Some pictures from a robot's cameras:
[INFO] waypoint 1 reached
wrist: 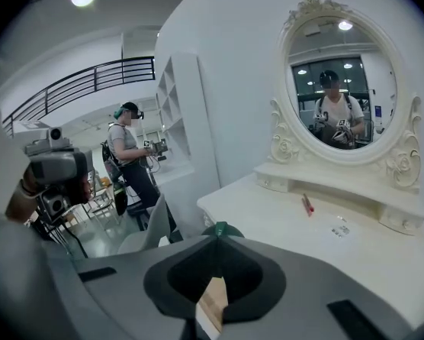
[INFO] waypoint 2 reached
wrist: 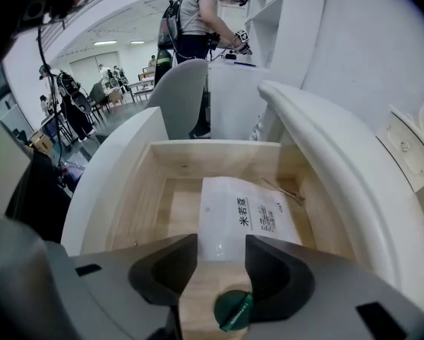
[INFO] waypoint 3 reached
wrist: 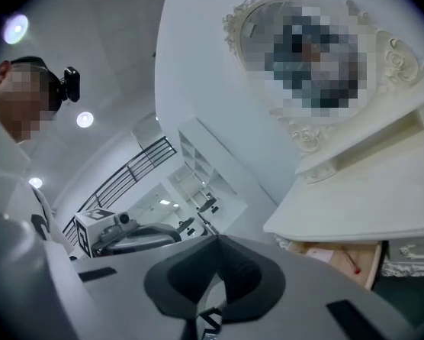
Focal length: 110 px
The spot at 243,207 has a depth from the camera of 42.6 inches.
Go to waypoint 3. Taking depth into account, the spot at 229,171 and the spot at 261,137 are 19.3 inches apart.
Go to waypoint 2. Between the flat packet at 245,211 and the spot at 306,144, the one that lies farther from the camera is the flat packet at 245,211.
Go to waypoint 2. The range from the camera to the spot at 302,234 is 5.3 inches.
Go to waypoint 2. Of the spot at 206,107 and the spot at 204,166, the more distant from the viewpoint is the spot at 206,107.
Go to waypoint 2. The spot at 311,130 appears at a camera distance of 3.1 inches.
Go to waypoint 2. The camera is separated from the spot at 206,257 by 5.0 inches.
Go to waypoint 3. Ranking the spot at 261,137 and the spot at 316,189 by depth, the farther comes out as the spot at 261,137.
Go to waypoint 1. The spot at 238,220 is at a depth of 14.4 inches.
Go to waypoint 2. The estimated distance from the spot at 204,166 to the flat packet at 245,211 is 3.6 inches.
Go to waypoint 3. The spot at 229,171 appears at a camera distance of 45.5 inches.
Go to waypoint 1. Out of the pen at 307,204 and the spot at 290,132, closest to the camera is the pen at 307,204.
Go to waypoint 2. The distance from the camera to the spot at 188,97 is 13.5 inches.
